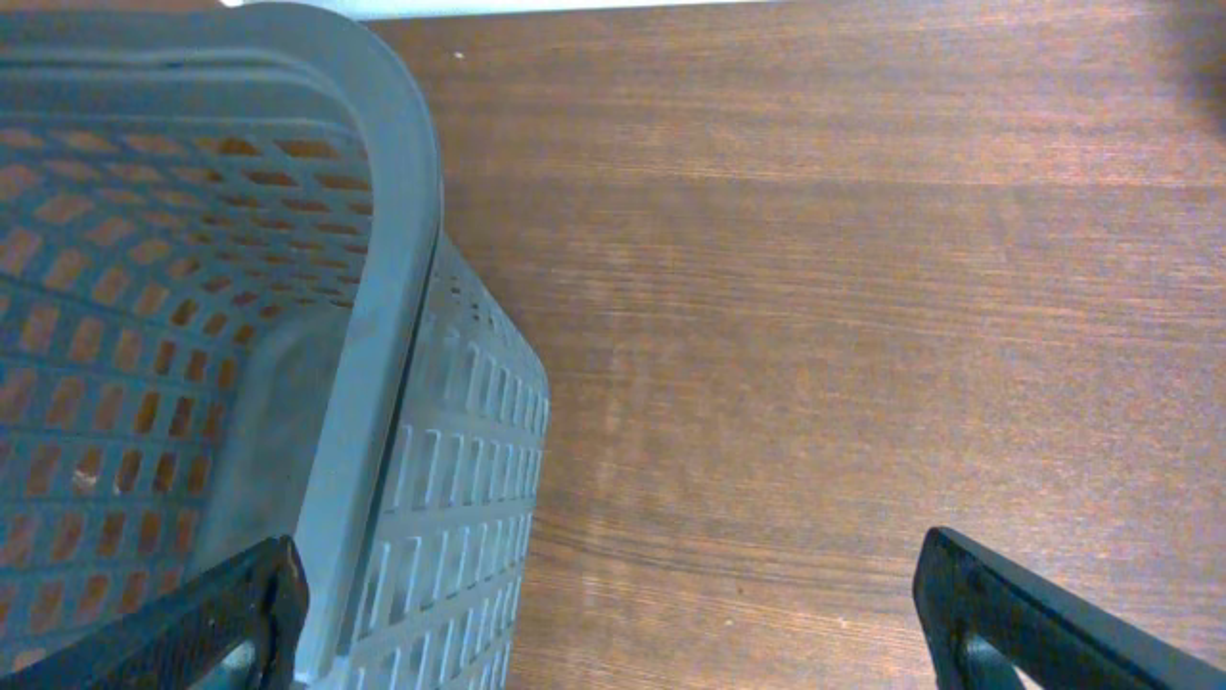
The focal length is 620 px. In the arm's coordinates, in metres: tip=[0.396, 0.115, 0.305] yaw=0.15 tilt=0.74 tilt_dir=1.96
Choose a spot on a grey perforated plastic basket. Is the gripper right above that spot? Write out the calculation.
Grey perforated plastic basket: pixel (274, 374)
Going straight down, the gripper lands at: (718, 524)
Gap right in the picture ~ -0.315 m
Gap up in the picture ~ 0.102 m
Picture right, in the arm's axes = (cos(yaw), sin(yaw)) = (cos(0.15), sin(0.15)) = (0.989, 0.149)
Picture up, in the arm's axes = (-sin(yaw), cos(yaw)) = (-0.149, 0.989)
Move = gap right * picture right + gap up * picture up = -0.315 * (0.989, 0.149) + 0.102 * (-0.149, 0.989) = (-0.327, 0.054) m
New position = tip + move = (0.396, 0.115) + (-0.327, 0.054) = (0.069, 0.169) m
Distance to move = sqrt((-0.327)**2 + 0.054**2) = 0.331 m
Lined up (within 0.02 m)? 0.331 >= 0.02, so no
